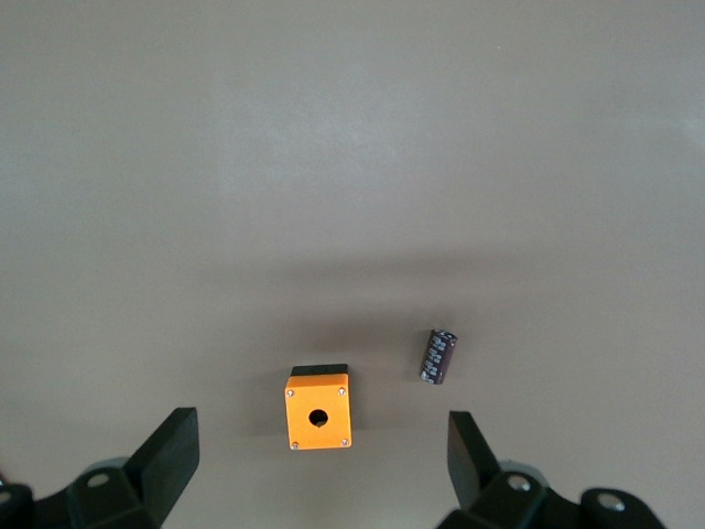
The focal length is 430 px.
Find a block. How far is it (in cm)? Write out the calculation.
Pixel: (318, 397)
Endpoints: (315, 366), (320, 449)
Size in the image = √((320 - 315)² + (449 - 366)²) = 83 px
Real size ≈ 9.7 cm
Depth = focal length × real size / size in the image = 430 × 9.7 / 83 = 50.3 cm
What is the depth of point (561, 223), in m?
0.52
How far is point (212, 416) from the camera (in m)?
0.56
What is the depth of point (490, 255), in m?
0.53
